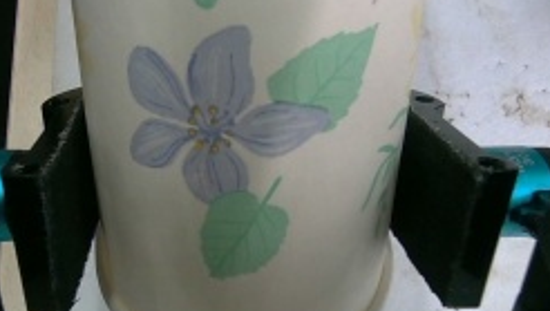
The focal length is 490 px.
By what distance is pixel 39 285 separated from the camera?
0.245 ft

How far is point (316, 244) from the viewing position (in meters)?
0.08

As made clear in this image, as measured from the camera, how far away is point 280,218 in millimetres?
77

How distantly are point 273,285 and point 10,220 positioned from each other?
4.4 centimetres

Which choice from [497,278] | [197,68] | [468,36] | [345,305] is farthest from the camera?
[468,36]

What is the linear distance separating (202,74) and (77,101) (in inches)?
1.44

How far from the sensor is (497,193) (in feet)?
0.26

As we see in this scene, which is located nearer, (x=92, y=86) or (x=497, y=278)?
(x=92, y=86)

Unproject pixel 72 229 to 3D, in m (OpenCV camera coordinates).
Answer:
(-0.036, 0.013, 0.082)

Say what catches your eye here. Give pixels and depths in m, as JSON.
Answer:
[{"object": "cup", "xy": [229, 48], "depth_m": 0.066}]

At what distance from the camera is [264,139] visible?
0.07 metres

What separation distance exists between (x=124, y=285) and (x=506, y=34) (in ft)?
0.61

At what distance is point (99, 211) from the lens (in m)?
0.09

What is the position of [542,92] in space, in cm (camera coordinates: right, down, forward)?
(10.2, -2.4, 20.5)

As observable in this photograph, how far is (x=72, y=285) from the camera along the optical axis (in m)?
0.08

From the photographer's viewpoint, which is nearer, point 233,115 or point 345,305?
point 233,115

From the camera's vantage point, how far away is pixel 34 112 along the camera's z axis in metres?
0.15

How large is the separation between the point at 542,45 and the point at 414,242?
0.15 metres
